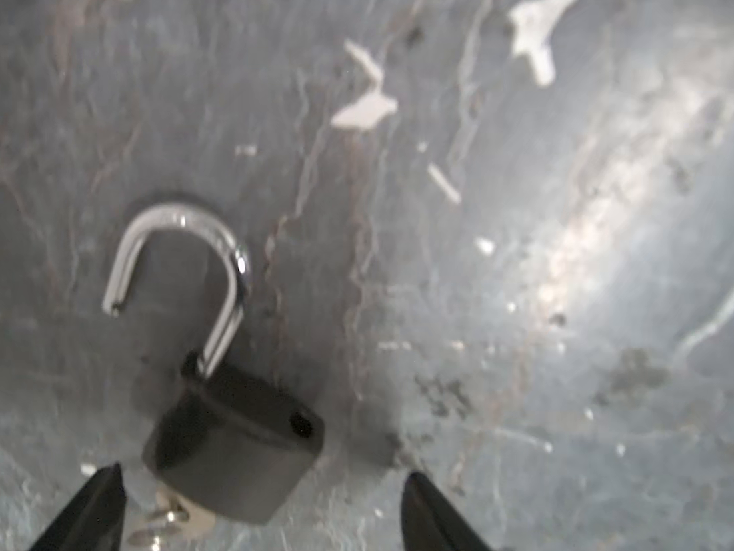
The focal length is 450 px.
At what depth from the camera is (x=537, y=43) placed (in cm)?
6.7

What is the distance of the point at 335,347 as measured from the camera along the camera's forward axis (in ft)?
0.302

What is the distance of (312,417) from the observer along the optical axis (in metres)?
0.095

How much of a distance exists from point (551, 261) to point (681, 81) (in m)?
0.029

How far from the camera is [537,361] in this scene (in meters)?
0.096

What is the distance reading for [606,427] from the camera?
105mm

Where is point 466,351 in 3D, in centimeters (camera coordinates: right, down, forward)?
(1.7, 1.3, 9.4)

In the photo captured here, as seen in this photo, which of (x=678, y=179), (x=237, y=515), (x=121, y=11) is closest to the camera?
(x=121, y=11)

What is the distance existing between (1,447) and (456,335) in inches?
4.67

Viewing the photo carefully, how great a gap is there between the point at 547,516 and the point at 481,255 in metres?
0.068

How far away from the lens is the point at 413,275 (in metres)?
0.085

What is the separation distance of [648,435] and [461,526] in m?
0.046

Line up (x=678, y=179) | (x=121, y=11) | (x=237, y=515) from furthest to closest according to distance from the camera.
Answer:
(x=237, y=515), (x=678, y=179), (x=121, y=11)

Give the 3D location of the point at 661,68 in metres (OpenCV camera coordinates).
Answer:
(0.038, -0.027, 0.070)

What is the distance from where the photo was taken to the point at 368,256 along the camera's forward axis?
8.2cm

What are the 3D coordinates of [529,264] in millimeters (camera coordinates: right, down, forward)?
(26, -2, 85)

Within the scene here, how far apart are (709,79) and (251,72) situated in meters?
0.063

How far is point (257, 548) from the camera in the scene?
127 mm

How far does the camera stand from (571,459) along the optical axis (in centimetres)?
10.9

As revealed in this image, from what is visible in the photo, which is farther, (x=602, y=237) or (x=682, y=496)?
(x=682, y=496)

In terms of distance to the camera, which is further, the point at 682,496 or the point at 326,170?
the point at 682,496

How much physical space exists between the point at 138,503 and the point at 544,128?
0.297ft

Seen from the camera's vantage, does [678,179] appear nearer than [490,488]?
Yes
